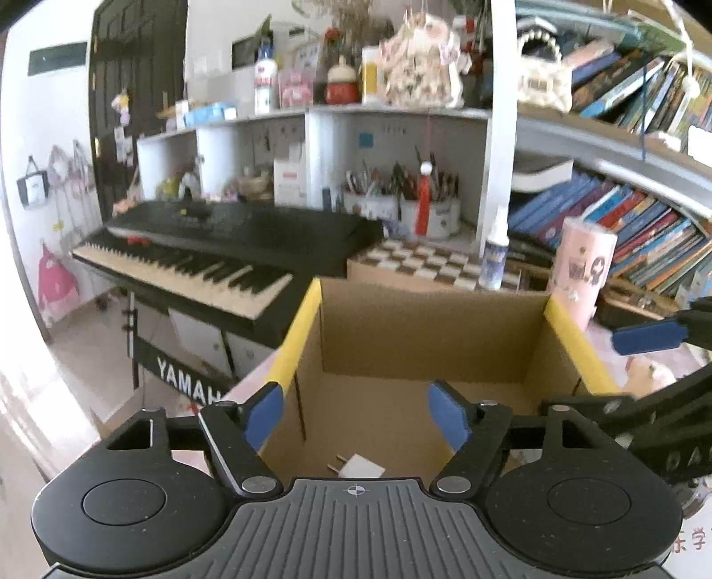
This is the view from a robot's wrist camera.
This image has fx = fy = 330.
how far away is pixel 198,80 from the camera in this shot Looks like 37.8 inches.
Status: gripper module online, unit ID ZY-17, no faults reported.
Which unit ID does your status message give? ZY-17
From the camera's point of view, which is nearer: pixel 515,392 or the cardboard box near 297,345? That's the cardboard box near 297,345.
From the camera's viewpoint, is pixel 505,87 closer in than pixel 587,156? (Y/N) Y
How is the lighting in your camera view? Bright, with overexposed areas on the left
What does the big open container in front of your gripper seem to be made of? It seems to be made of brown cardboard.
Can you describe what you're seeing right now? My gripper is in front of an open box with a small white plug-like item inside, in a cluttered room with a keyboard on a stand and shelves of books and other items.
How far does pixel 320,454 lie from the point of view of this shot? Approximately 10.7 inches.
